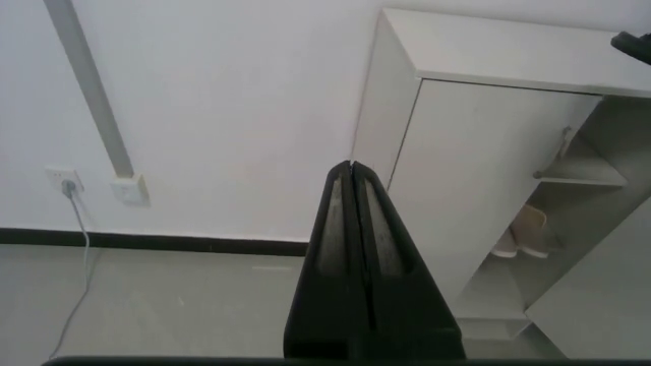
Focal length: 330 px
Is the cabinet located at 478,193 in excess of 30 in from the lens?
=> no
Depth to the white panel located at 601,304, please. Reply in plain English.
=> Its depth is about 29.6 in.
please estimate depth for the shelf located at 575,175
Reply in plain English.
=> Estimated at 27.0 in.
